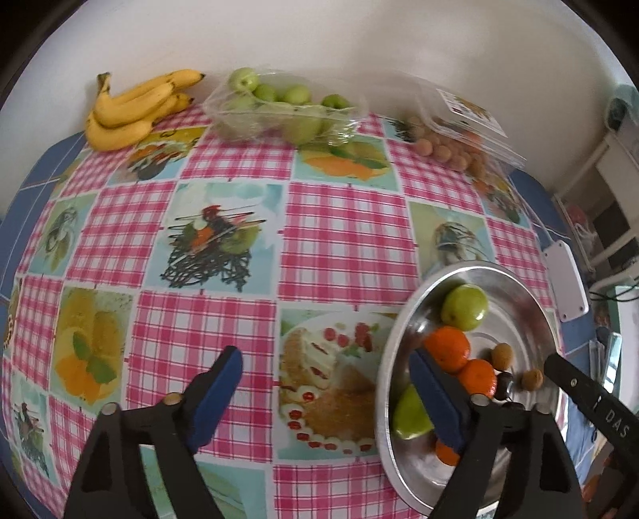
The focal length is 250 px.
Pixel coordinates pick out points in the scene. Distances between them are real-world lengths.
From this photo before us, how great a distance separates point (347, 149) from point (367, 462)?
329 mm

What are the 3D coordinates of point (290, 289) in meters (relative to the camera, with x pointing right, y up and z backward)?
(-0.026, -0.007, -0.193)

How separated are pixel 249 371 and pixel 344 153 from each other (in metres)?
0.258

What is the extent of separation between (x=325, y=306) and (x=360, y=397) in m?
0.076

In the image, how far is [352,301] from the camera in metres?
0.197

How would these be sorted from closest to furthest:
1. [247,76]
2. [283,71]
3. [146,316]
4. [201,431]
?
[201,431], [146,316], [247,76], [283,71]

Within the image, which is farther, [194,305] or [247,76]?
[247,76]

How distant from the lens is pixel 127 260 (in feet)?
0.582

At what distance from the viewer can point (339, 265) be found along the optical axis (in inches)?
8.18

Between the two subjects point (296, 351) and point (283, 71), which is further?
point (283, 71)

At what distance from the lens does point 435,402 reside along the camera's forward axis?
0.080 m

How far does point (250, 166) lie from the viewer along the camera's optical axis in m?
0.237

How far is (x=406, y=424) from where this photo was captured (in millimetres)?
141

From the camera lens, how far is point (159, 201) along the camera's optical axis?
0.675 feet

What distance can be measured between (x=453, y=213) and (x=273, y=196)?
20.6 centimetres

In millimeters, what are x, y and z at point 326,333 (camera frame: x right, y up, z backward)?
(2, -40, -183)

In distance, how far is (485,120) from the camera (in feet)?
0.784

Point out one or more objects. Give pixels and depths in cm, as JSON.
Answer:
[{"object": "steel plate", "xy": [531, 315], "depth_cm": 19.6}]
